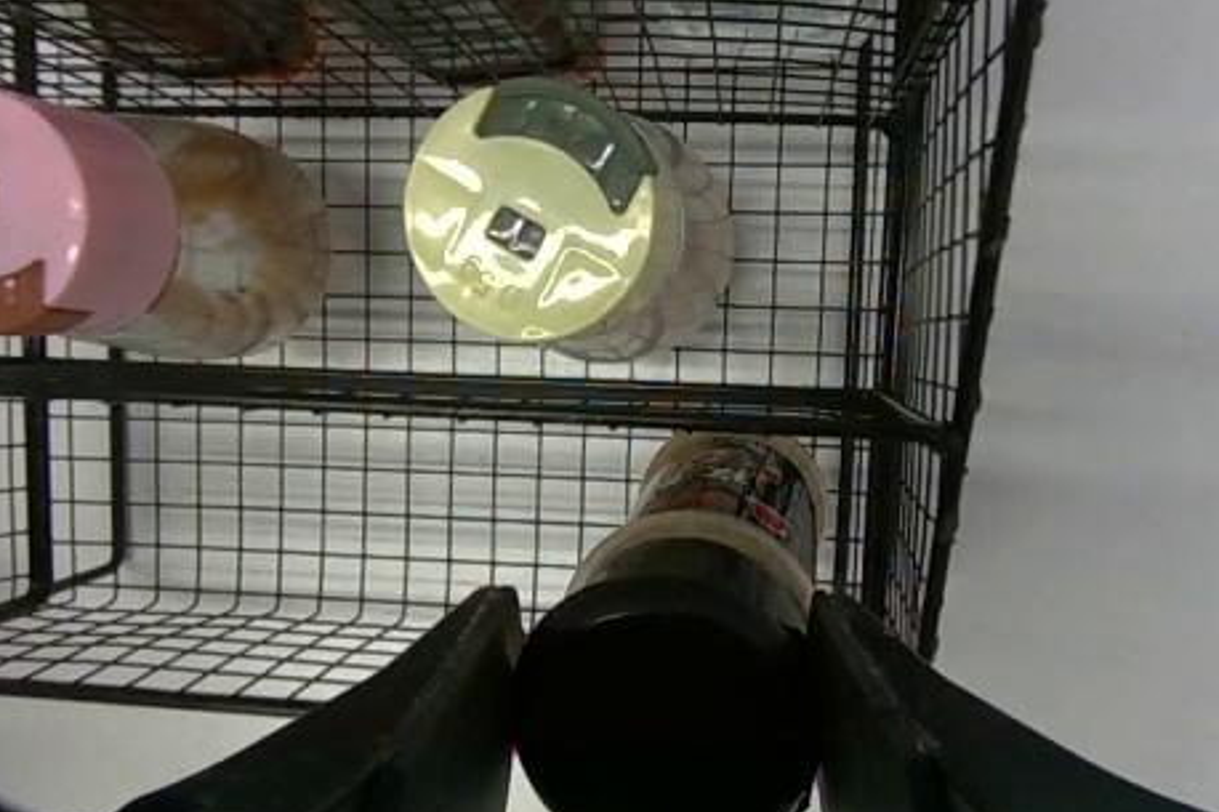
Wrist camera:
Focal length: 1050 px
<question>In this picture, how far from the camera is the pink cap @ column 9, row 211?
a. 71.0 cm
b. 19.6 cm
c. 37.3 cm</question>
<answer>b</answer>
<question>Is the cream cap @ column 533, row 211 more than 6 cm wide, edge to edge?
a. Yes
b. No</question>
<answer>b</answer>
<question>How much distance separates the camera from the cream cap @ column 533, row 211?
a. 78.1 cm
b. 48.5 cm
c. 18.7 cm
d. 30.1 cm</question>
<answer>c</answer>
<question>Report the point-to-point distance between the pink cap @ column 9, row 211 and the small black-capped jar @ column 672, row 690.
a. 15.9 cm
b. 4.0 cm
c. 2.0 cm
d. 7.9 cm</question>
<answer>a</answer>
